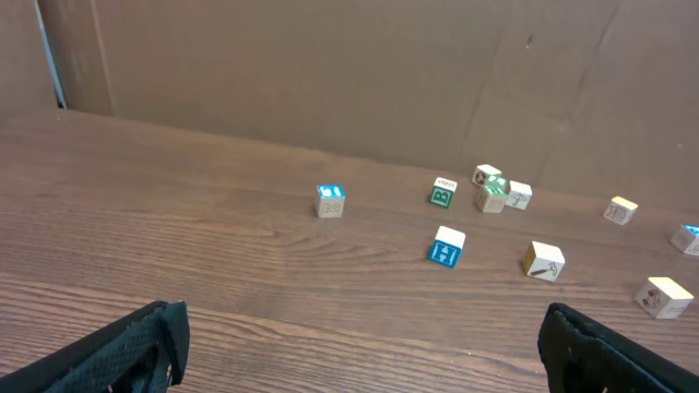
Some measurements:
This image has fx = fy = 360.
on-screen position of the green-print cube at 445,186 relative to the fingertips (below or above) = above
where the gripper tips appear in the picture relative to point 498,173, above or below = below
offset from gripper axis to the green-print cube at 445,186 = right 5 inches; down 5 inches
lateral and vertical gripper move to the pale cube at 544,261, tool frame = right 8 inches; down 6 inches
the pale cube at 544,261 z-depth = 15 inches
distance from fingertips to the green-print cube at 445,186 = 17 inches
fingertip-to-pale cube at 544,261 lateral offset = right 8 inches
